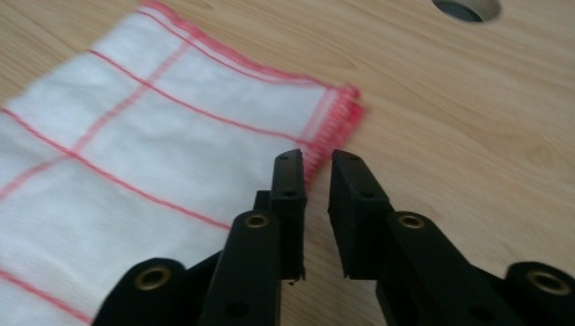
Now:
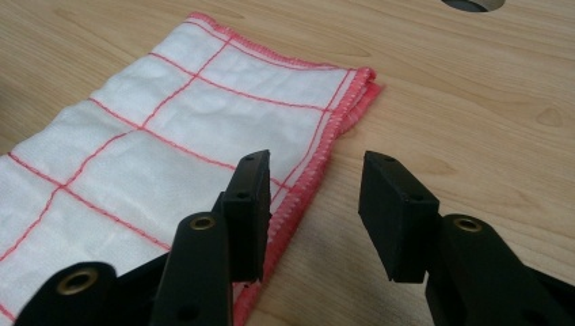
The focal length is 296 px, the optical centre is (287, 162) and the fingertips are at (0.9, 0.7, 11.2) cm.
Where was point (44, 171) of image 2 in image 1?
out of view
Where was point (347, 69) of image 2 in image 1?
[327, 87]
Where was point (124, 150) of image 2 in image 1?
[43, 189]
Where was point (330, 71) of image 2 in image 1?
[307, 87]
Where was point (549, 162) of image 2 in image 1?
[538, 209]
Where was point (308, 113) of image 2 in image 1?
[279, 142]
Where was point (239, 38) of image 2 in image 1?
[203, 37]
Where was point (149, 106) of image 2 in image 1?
[84, 125]
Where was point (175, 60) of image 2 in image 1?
[122, 62]
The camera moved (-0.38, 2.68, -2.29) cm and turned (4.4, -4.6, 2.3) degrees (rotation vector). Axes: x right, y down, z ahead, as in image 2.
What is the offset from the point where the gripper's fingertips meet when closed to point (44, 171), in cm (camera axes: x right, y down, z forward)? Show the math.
Same point in image 1: out of view, so can't triangulate
Depth by eye ≈ 12.7 cm
Right of the camera ≈ -10.6 cm
Down from the camera ≈ 0.4 cm
Offset = (right, down, depth) - fingertips = (-10.6, 0.4, 12.7) - (0.9, 0.7, 11.2) = (-11.5, -0.3, 1.5) cm
Between the fingers? no
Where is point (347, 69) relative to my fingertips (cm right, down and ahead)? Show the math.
Same point in image 1: (327, 87)
Lens distortion: small
Without the rotation = (327, 87) rotated by (-4.4, 4.6, -2.3) degrees = (348, 108)
Disparity in y = 108 - 69 = 39 px
Pixels from centre = 108 - 162 = -54 px
Depth = (focal length × move down - pixels from centre × move ahead) / disparity = (296 × 2.68 - (-54) × (-2.29)) / 39 = (793.28 - 123.66) / 39 = 669.62 / 39 = 17.2 cm
Right of the camera = (x - centre x) × depth / focal length = (347 - 287) × 17.2 / 296 = 3.5 cm
Down from the camera = (y - centre y) × depth / focal length = (69 - 162) × 17.2 / 296 = -5.4 cm
Offset = (right, down, depth) - fingertips = (3.5, -5.4, 17.2) - (0.9, 0.7, 11.2) = (2.6, -6.1, 6.0) cm
Between the fingers? no
